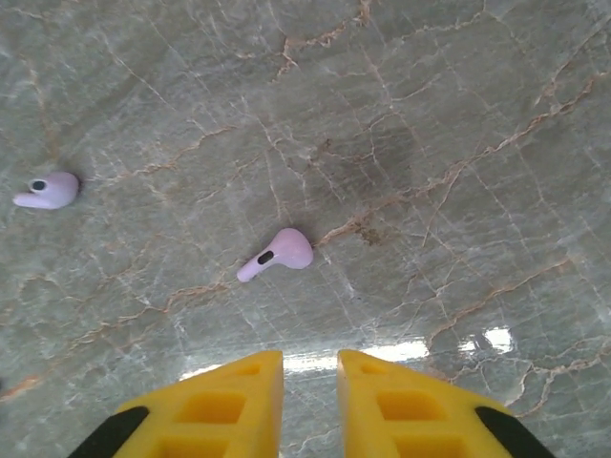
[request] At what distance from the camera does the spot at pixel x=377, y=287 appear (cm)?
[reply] The camera's distance to the spot at pixel x=377, y=287 comes out to 14.6 cm.
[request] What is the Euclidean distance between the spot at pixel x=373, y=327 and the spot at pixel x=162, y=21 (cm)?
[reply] From the spot at pixel x=373, y=327 to the spot at pixel x=162, y=21 it is 14.4 cm.
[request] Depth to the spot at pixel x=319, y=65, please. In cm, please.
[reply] Along the camera's viewing axis, the spot at pixel x=319, y=65 is 13.5 cm out.
